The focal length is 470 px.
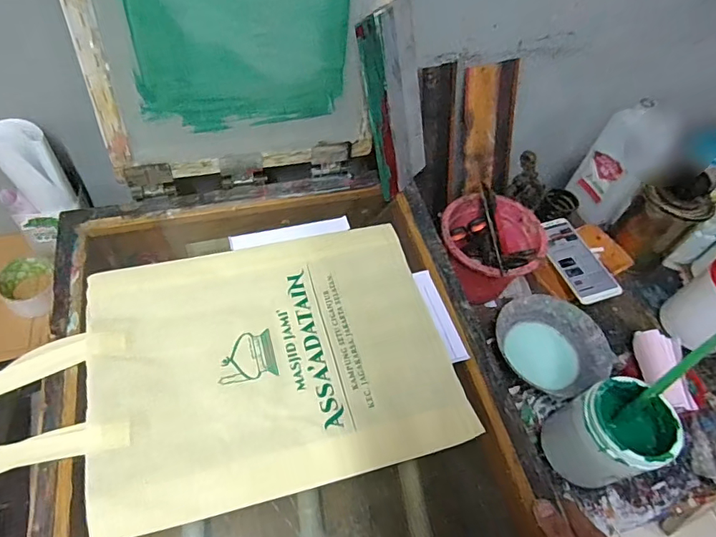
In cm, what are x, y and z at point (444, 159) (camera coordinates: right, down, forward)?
(14.2, -18.5, 80.3)

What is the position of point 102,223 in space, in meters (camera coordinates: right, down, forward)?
(-0.344, -0.060, 0.601)

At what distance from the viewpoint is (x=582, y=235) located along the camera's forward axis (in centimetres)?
85.0

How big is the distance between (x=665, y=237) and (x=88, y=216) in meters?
0.928

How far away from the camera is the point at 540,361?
0.705 metres

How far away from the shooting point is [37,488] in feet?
1.408

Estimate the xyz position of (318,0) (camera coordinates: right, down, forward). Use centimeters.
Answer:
(-4.6, -30.1, 52.3)

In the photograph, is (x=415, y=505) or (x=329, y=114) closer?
(x=415, y=505)

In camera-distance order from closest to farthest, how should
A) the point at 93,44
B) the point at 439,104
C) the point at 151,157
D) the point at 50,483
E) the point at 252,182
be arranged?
the point at 50,483
the point at 93,44
the point at 151,157
the point at 252,182
the point at 439,104

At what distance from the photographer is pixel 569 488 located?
0.633 m

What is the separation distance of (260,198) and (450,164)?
1.101 ft

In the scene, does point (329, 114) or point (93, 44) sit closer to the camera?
point (93, 44)

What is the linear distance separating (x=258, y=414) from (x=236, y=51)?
0.411 m

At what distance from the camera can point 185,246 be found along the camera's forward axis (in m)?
0.715

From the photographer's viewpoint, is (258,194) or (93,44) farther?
(258,194)

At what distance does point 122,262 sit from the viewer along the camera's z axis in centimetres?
67.7

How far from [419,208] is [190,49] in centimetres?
36.4

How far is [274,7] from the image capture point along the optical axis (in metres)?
0.513

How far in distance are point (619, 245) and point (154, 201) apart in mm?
750

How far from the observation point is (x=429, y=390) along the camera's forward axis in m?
0.531

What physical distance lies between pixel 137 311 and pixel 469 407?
1.287 ft

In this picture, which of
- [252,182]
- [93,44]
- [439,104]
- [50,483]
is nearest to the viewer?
[50,483]

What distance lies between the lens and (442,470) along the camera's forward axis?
0.603m
